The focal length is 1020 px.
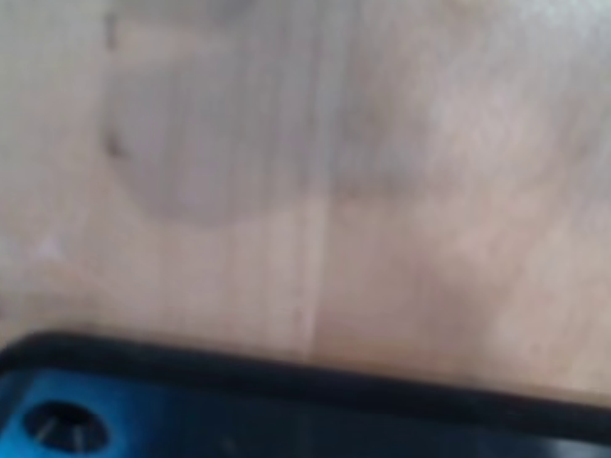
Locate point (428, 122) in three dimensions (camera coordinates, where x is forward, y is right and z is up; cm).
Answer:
(11.0, 1.3, 1.1)

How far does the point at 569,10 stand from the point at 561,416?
58mm

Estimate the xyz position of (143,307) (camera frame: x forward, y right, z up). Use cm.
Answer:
(13.3, -2.1, -1.0)

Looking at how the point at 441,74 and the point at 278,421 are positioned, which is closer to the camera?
the point at 441,74

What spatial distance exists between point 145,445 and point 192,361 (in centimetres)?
1.6

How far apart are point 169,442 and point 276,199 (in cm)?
4.4

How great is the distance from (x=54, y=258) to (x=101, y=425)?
0.088ft

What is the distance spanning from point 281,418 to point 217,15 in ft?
0.186

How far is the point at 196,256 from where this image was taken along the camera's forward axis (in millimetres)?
126

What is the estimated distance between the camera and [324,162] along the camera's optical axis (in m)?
0.115

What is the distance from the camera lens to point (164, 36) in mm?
107

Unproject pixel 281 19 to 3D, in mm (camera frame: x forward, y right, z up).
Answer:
(104, -2, 21)

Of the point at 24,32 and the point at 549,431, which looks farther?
the point at 549,431

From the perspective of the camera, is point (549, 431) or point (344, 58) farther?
point (549, 431)

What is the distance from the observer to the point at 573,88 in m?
0.106

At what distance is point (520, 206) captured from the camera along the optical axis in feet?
0.381

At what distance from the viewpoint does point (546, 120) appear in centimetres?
10.8

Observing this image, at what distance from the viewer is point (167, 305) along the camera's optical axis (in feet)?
0.434

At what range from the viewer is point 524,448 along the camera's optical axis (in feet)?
0.443

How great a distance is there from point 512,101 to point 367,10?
18 millimetres

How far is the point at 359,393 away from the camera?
13.6 centimetres
